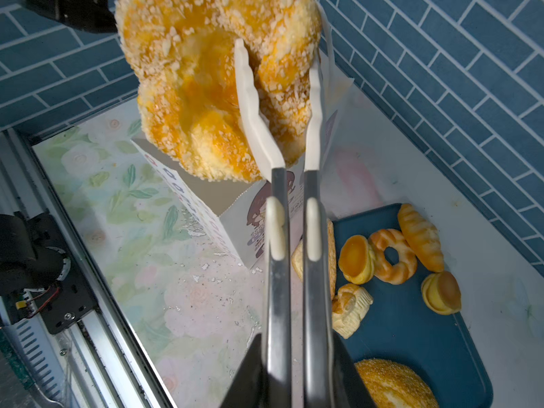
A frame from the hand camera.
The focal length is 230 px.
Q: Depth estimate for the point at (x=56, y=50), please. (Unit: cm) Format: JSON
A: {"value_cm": 49.4}
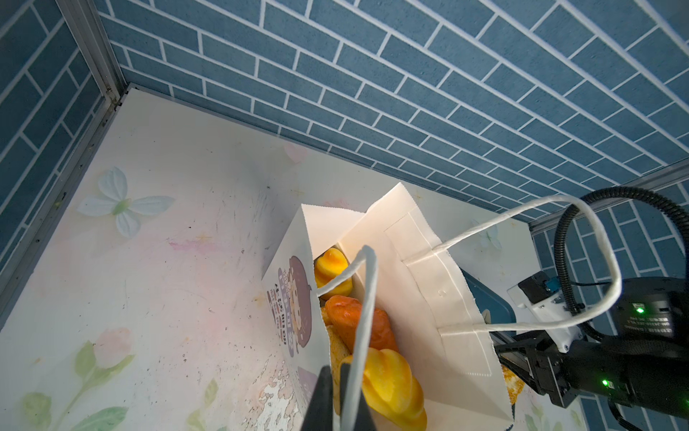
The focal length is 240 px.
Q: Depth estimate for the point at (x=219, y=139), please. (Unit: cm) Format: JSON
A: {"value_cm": 49.0}
